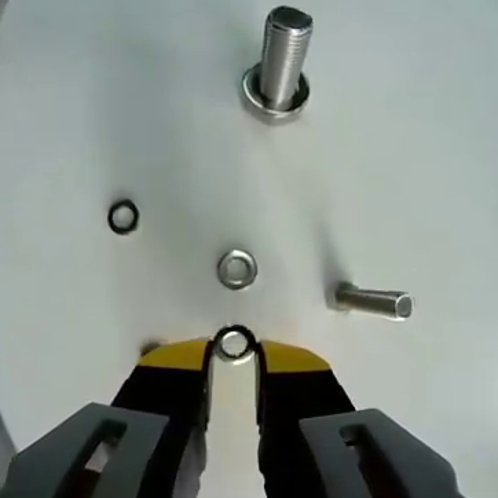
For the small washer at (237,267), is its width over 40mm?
no
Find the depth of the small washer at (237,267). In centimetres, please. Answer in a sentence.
From the viewpoint of this photo, the small washer at (237,267) is 14cm away.
